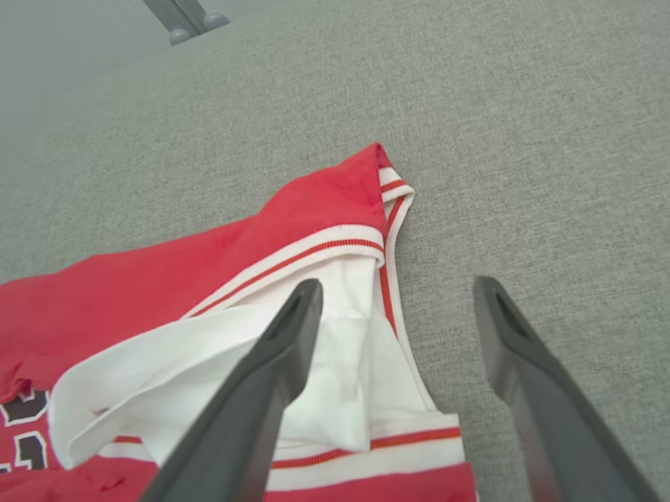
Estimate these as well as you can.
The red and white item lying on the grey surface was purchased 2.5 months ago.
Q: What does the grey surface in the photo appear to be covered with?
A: Woven fabric
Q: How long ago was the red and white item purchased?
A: 2.5 months ago
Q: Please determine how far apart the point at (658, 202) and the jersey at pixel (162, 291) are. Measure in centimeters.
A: About 23.4 cm
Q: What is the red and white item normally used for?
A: It is normally worn as clothing on the body.
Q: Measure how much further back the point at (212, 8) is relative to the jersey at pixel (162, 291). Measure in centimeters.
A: About 43.2 cm
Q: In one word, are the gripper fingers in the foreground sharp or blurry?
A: Blurry
